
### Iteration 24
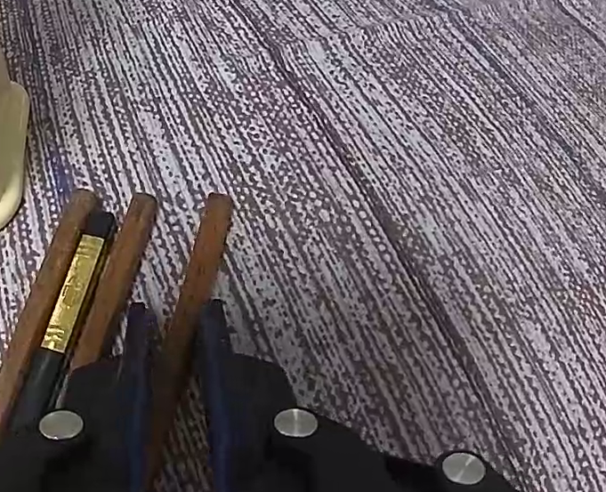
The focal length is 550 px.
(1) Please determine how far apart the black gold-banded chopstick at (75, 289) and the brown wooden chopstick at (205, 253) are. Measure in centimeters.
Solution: Taking depth into account, the black gold-banded chopstick at (75, 289) and the brown wooden chopstick at (205, 253) are 3.4 centimetres apart.
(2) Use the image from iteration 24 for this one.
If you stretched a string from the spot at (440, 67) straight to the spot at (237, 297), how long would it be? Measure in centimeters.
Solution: The spot at (440, 67) and the spot at (237, 297) sit about 12.0 centimetres from each other.

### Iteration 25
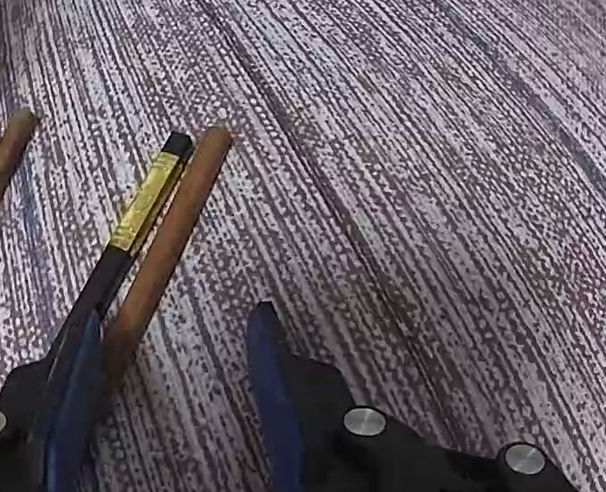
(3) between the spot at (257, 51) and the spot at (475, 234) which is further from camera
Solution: Of the spot at (257, 51) and the spot at (475, 234), the one with the larger depth is the spot at (257, 51).
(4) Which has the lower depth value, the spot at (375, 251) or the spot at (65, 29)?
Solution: Looking at the spot at (375, 251) and the spot at (65, 29), what sits nearer the lens is the spot at (375, 251).
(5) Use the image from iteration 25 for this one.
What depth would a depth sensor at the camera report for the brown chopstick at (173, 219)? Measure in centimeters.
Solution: The camera sees the brown chopstick at (173, 219) at a depth of 14.6 centimetres.

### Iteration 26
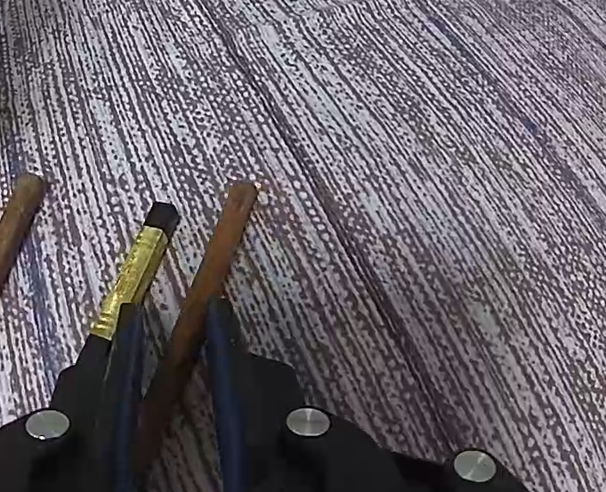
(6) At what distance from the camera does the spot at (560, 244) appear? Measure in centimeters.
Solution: The z-distance from the camera to the spot at (560, 244) is 15.5 centimetres.
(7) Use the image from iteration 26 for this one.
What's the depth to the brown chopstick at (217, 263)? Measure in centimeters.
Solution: The brown chopstick at (217, 263) has a depth from the camera of 13.8 centimetres.

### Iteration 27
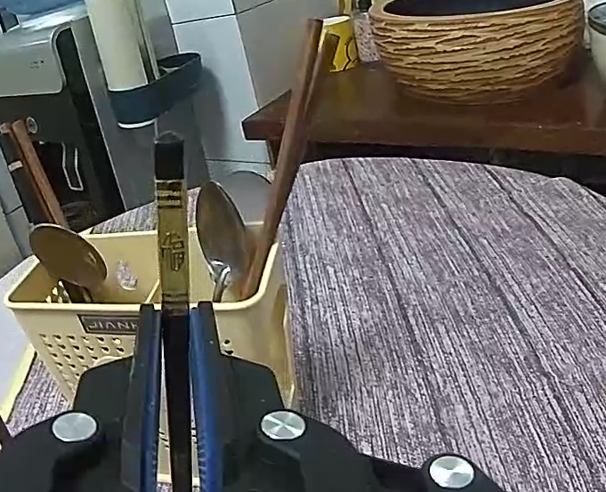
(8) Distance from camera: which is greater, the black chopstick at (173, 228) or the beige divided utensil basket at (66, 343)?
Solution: Comparing the beige divided utensil basket at (66, 343) and the black chopstick at (173, 228), the more distant object is the beige divided utensil basket.
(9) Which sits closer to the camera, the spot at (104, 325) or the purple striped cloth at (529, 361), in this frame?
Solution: From the camera's viewpoint, the closer of the spot at (104, 325) and the purple striped cloth at (529, 361) is the spot at (104, 325).
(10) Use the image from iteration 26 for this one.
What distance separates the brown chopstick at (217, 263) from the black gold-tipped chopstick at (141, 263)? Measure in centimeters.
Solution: Measured point to point, the brown chopstick at (217, 263) and the black gold-tipped chopstick at (141, 263) are 1.9 centimetres apart.
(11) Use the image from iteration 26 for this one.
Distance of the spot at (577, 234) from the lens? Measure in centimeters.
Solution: The distance between the lens and the spot at (577, 234) is 15.8 centimetres.
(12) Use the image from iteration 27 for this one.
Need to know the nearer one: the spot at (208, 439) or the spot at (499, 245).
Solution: Comparing how far the spot at (208, 439) and the spot at (499, 245) are from the camera, the nearer is the spot at (208, 439).
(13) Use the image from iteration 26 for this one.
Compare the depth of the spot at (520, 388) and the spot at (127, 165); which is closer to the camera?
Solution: Of the spot at (520, 388) and the spot at (127, 165), the camera is closer to the spot at (520, 388).
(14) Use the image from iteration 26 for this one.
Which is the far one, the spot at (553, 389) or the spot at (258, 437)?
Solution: Between the spot at (553, 389) and the spot at (258, 437), the greater distance from the camera belongs to the spot at (553, 389).
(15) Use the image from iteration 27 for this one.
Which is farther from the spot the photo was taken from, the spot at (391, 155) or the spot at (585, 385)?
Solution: As for the spot at (391, 155) and the spot at (585, 385), the farther away is the spot at (391, 155).
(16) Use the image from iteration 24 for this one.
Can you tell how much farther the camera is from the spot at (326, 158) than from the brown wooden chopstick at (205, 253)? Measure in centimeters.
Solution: How much farther the spot at (326, 158) is than the brown wooden chopstick at (205, 253) from the camera: 2.6 centimetres.
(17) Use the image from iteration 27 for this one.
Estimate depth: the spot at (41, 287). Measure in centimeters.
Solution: The estimated depth of the spot at (41, 287) from the camera is 29.0 centimetres.
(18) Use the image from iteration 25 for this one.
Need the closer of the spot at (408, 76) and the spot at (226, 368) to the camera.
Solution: Depth-wise, of the spot at (408, 76) and the spot at (226, 368), the nearer is the spot at (226, 368).
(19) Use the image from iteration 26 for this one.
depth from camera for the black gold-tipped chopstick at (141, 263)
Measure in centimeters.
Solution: The black gold-tipped chopstick at (141, 263) is at a depth of 13.2 centimetres.
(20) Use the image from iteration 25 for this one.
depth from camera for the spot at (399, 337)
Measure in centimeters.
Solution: From the look of it, the spot at (399, 337) is 13.3 centimetres from the camera.
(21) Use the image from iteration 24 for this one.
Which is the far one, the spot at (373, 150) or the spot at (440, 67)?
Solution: Of the pair the spot at (373, 150) and the spot at (440, 67), the one farther out is the spot at (440, 67).
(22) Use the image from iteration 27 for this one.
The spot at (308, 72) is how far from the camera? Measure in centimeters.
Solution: The spot at (308, 72) has a depth from the camera of 24.4 centimetres.
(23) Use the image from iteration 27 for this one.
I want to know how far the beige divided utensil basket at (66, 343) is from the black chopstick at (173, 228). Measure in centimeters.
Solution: Straight-line distance, the beige divided utensil basket at (66, 343) to the black chopstick at (173, 228): 19.2 centimetres.
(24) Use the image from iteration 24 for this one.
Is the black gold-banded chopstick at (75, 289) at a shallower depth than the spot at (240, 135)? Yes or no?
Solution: Yes
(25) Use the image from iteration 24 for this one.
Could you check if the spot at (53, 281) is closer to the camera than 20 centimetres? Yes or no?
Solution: Yes
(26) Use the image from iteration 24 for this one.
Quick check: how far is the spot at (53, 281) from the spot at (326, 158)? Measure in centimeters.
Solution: Between the spot at (53, 281) and the spot at (326, 158), the distance is 8.6 centimetres.
